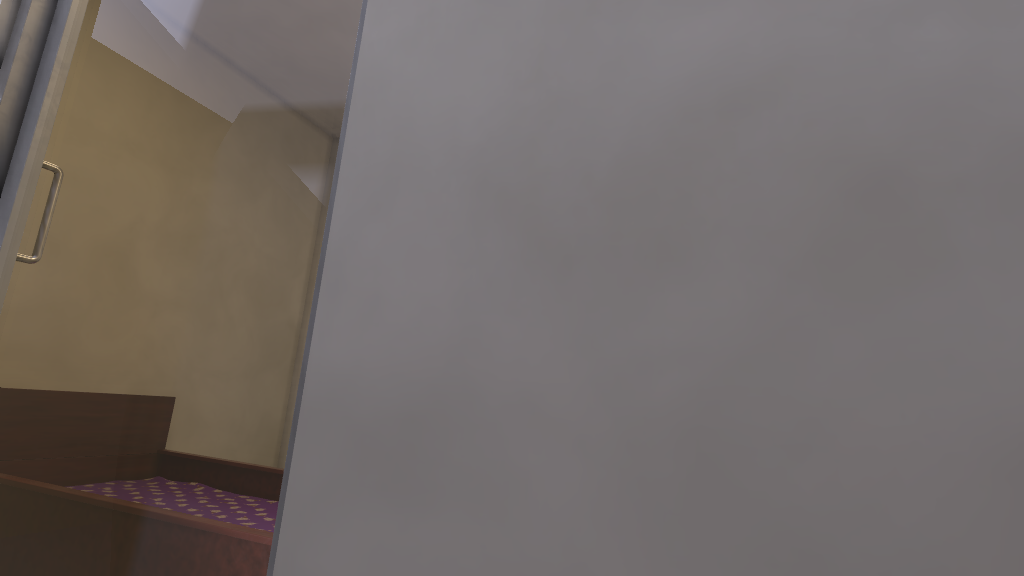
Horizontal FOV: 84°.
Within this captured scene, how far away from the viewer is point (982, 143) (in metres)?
0.48

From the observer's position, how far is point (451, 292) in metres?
0.63

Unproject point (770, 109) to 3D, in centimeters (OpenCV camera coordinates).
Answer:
(25.3, -17.5, 55.1)

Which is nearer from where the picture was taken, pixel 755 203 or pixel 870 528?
pixel 870 528

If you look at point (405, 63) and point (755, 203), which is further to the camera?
point (405, 63)

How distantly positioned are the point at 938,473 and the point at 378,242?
0.59 metres

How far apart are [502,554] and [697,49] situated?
550 millimetres

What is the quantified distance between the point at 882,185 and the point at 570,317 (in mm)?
305

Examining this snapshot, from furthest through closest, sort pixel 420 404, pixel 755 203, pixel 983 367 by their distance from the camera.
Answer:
pixel 420 404 → pixel 755 203 → pixel 983 367

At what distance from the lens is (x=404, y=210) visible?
67.9cm

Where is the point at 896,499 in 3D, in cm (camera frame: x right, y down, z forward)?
(30.5, 16.8, 44.7)

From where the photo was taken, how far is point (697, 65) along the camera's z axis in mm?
588

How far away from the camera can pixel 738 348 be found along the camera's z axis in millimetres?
513

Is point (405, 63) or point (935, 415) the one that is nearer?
point (935, 415)

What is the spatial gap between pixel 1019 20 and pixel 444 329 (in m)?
0.60

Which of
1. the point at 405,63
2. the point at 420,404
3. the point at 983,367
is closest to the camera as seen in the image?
the point at 983,367

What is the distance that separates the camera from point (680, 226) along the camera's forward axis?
557 millimetres

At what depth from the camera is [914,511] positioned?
1.449ft

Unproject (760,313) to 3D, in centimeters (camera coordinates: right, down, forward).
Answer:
(22.6, 2.3, 51.3)

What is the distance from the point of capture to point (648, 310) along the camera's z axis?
1.803ft

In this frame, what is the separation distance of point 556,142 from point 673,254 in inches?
7.25

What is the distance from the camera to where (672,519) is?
501 millimetres

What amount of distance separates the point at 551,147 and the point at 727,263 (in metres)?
0.23
